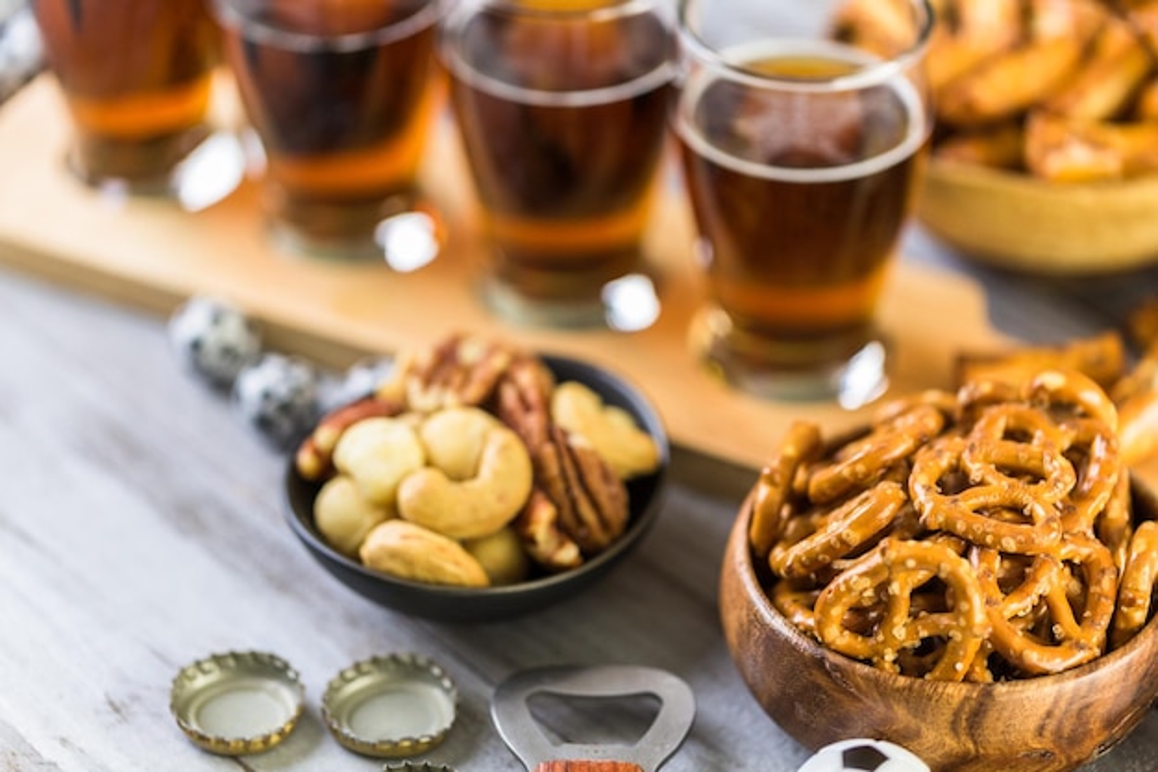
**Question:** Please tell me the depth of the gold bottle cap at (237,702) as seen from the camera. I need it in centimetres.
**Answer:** It's roughly 63.3 cm from the lens.

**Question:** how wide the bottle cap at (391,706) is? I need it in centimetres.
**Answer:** It's about 3.2 cm across.

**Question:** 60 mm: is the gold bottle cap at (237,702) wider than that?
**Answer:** No.

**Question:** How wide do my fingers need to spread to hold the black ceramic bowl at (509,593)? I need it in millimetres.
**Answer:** My estimate is 82 mm.

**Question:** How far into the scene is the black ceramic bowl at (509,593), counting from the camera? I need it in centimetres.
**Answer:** 62.3 cm from the camera.

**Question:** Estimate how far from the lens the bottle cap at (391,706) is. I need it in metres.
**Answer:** That's 0.634 m.

